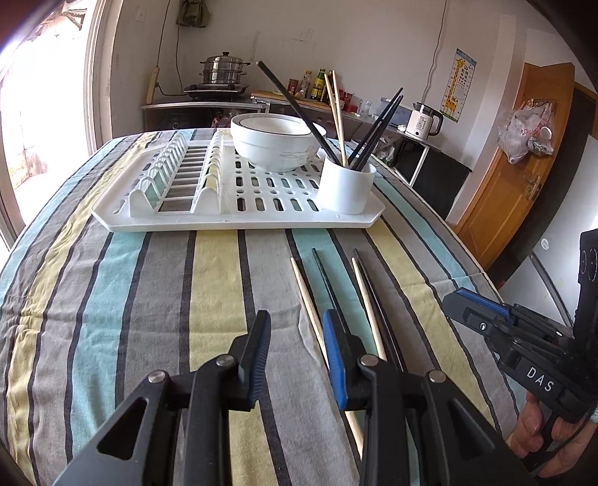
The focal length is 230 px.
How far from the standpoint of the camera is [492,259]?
1127 mm

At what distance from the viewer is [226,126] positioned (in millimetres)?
1088

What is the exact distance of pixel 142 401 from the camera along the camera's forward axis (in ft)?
0.169

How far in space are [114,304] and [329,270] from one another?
0.665 feet

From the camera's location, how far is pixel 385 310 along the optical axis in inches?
7.94

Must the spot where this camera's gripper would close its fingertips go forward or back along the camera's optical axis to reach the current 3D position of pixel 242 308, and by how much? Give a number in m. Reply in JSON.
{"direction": "forward", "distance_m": 0.045}

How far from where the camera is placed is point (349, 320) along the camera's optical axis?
186 millimetres

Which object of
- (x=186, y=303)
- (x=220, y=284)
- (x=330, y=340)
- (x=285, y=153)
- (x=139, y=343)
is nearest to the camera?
(x=330, y=340)

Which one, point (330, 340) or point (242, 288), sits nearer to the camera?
point (330, 340)

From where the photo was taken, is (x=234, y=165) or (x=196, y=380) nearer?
(x=196, y=380)

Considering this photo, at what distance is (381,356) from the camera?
16.3 centimetres

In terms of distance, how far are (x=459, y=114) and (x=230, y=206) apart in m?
2.154

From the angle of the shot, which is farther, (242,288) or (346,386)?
(242,288)

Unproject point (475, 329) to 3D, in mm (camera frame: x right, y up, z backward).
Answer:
(122, -49, -115)

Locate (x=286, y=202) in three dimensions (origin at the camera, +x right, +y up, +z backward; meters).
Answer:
(-0.011, 0.070, -0.287)

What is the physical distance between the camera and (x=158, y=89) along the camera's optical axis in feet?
3.043

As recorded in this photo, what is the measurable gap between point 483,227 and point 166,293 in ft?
6.656

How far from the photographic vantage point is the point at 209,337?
0.496 ft

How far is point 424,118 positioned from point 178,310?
1495 mm

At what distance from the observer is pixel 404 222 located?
0.334 m

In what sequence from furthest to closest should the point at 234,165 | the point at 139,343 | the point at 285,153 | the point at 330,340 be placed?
the point at 234,165 → the point at 285,153 → the point at 139,343 → the point at 330,340

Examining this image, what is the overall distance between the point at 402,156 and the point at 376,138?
1.551 meters

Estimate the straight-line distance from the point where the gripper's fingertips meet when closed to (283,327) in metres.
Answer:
0.046

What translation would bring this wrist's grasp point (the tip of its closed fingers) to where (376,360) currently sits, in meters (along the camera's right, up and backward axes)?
(0.031, -0.004, 0.054)

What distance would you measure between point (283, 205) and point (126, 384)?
0.250 m

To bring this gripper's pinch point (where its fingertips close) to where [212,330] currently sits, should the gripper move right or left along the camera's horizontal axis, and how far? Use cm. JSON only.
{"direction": "left", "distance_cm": 6.1}

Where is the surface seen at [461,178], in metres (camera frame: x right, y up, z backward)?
(1.431, 0.679, -1.525)
